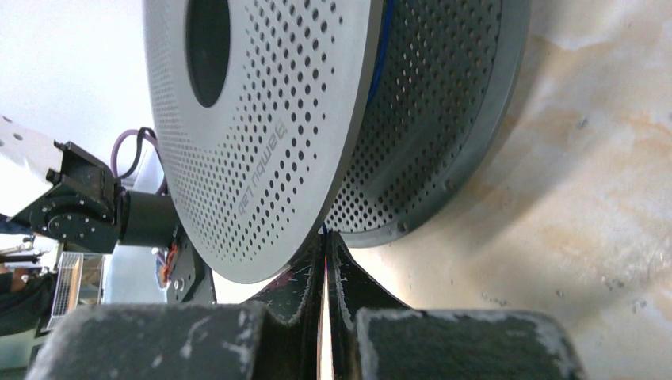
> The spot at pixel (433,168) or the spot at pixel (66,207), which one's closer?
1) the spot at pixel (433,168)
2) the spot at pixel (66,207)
1
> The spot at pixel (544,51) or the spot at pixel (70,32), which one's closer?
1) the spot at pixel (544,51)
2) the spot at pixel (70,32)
1
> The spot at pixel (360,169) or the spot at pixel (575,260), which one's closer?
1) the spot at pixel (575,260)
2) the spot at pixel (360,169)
1
